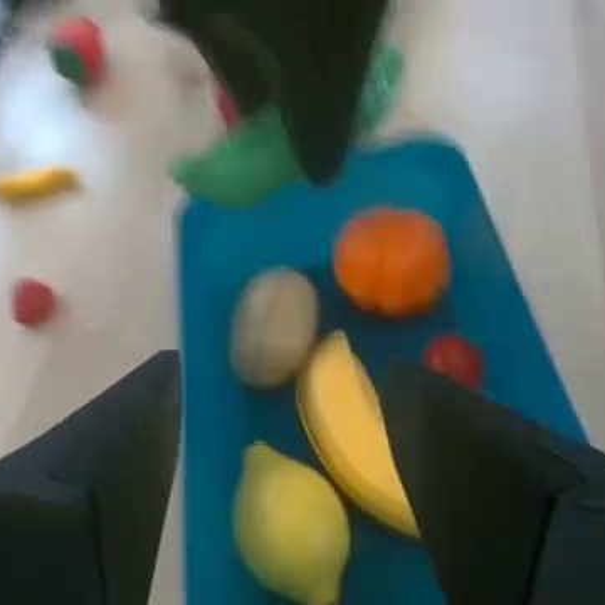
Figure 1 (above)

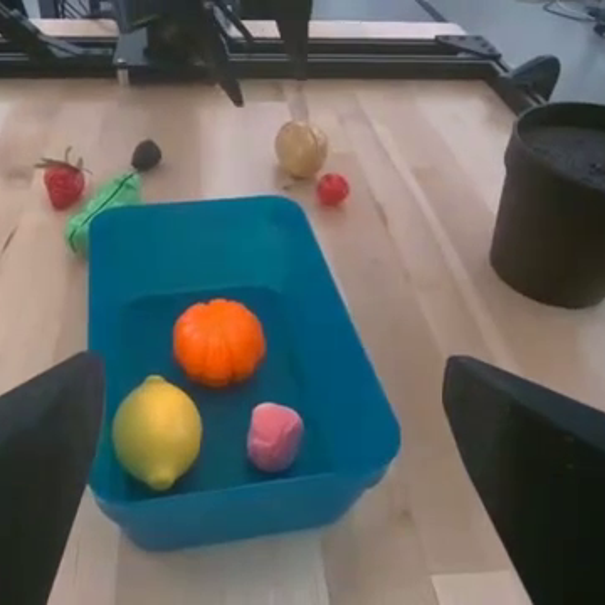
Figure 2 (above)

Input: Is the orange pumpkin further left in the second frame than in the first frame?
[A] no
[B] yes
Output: [B] yes
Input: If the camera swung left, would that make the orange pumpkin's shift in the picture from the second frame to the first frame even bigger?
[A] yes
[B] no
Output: [A] yes
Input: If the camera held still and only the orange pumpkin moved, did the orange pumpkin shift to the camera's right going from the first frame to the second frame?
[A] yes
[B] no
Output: [B] no
